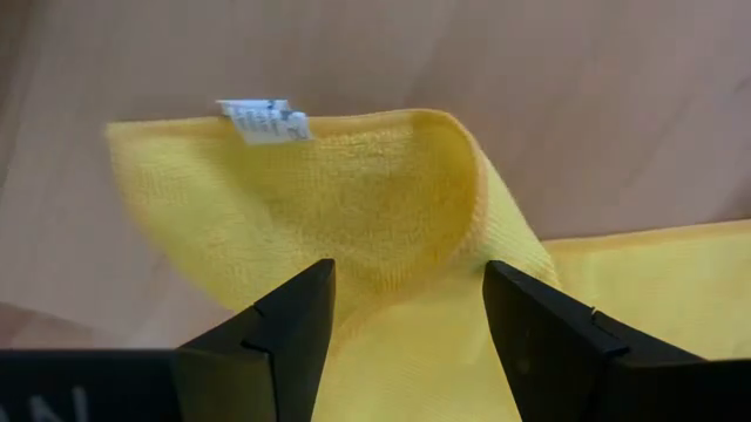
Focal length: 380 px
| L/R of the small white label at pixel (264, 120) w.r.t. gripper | left |
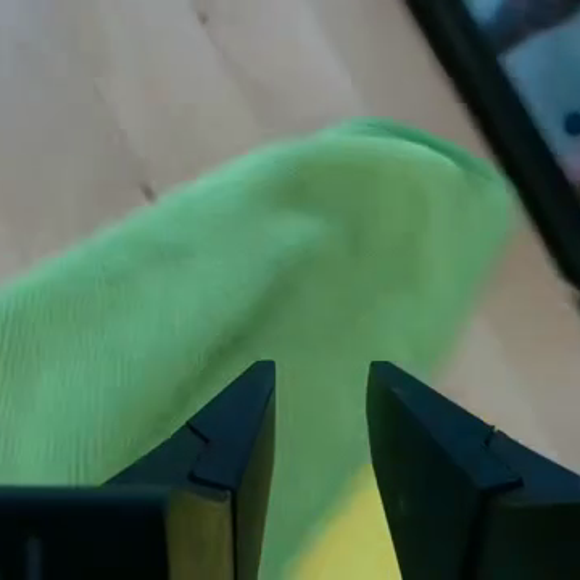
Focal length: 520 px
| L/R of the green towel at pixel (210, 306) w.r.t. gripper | left |
